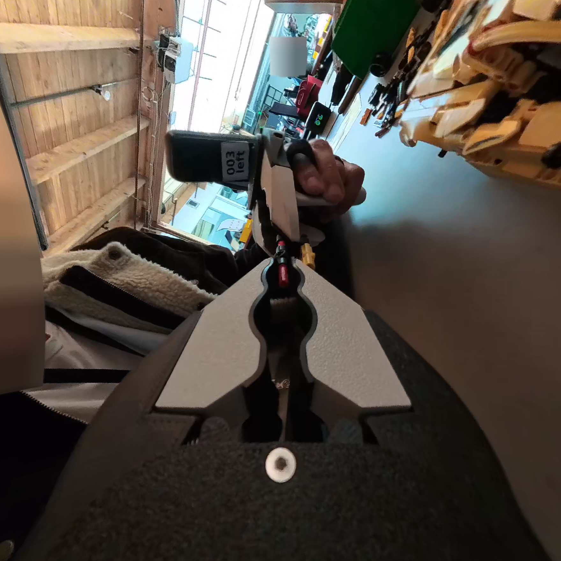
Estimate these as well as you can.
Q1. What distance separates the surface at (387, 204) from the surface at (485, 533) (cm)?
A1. About 26.4 cm.

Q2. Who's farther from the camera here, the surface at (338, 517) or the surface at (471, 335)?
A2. The surface at (471, 335), I'd say.

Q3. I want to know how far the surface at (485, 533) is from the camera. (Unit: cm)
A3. Depth: 3.9 cm.

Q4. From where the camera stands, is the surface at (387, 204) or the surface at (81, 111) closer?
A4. Closer: the surface at (387, 204)

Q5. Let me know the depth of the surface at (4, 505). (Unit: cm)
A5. 18.0 cm.

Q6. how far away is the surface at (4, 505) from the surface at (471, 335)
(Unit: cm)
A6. About 32.4 cm apart.

